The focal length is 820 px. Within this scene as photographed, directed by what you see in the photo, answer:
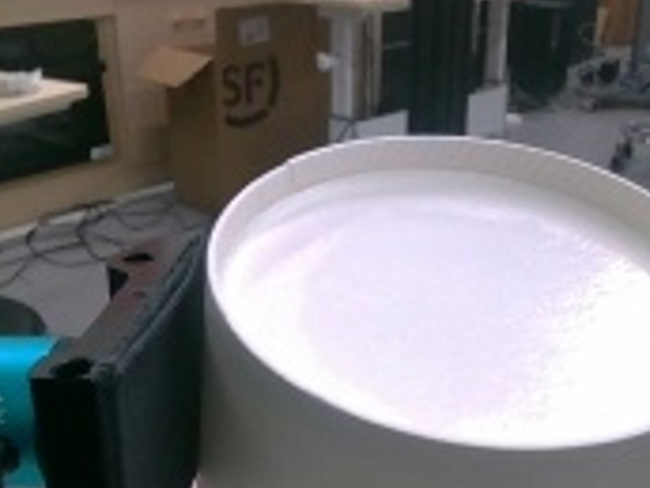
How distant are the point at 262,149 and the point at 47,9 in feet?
2.53

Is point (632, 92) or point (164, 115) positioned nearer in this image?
point (164, 115)

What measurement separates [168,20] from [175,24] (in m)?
0.03

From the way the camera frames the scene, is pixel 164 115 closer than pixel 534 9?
Yes

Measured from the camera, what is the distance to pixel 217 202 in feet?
8.90

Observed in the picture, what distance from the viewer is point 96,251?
248.5 cm

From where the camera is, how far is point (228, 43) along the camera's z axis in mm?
2513

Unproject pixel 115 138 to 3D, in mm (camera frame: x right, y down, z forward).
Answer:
(-709, -357, 2856)

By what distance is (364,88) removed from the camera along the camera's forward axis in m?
2.43

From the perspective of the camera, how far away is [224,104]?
8.437ft

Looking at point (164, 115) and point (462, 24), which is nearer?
point (462, 24)

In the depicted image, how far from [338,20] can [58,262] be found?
3.448 ft

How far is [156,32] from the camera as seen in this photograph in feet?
9.42

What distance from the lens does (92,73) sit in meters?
2.74

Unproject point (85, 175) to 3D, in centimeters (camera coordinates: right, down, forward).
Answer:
(-80.0, -22.5, 281.2)

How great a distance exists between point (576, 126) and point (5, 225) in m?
2.47

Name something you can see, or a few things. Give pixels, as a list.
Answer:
- cup [459,455]

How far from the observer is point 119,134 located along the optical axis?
9.413ft
